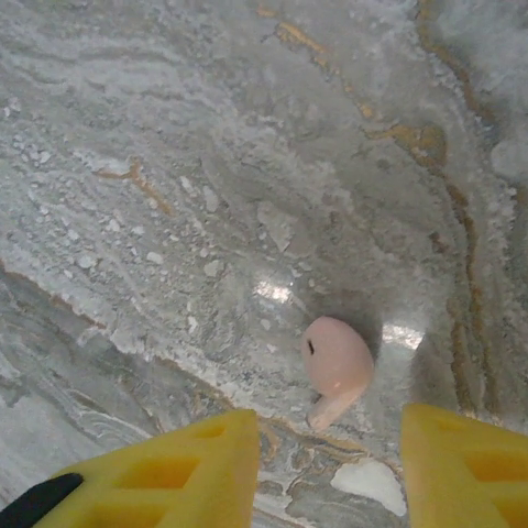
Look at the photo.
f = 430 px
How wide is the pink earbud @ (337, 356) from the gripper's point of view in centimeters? Approx. 1.4cm
